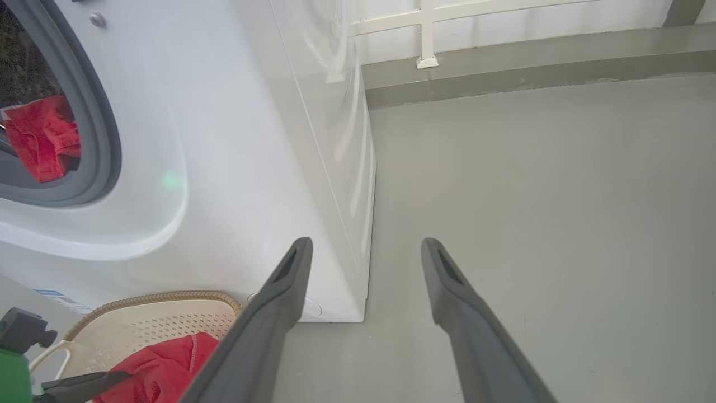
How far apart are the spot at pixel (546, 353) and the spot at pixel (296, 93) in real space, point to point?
about 15.7 in
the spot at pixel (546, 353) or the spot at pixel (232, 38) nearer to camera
the spot at pixel (232, 38)
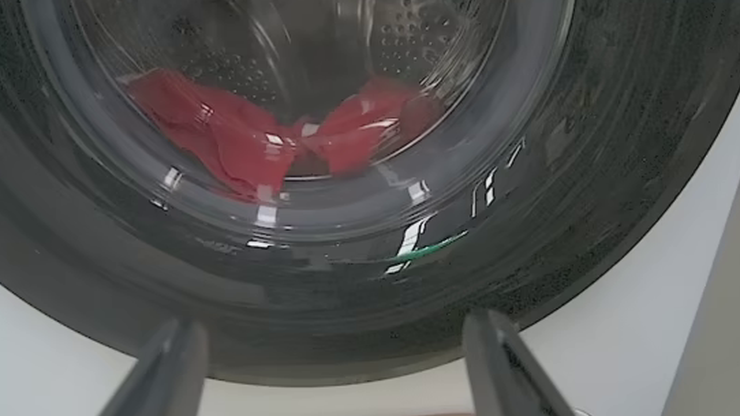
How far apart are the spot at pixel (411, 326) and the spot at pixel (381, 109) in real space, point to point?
about 5.9 in
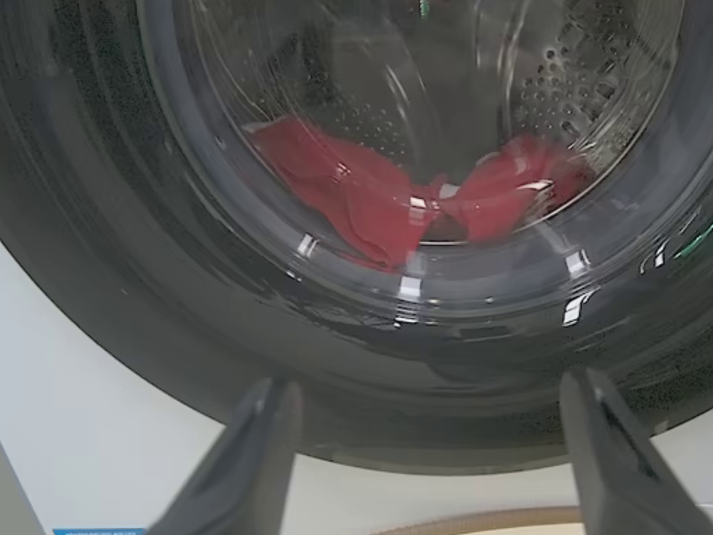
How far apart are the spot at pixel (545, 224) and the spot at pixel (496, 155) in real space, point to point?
about 2.1 in
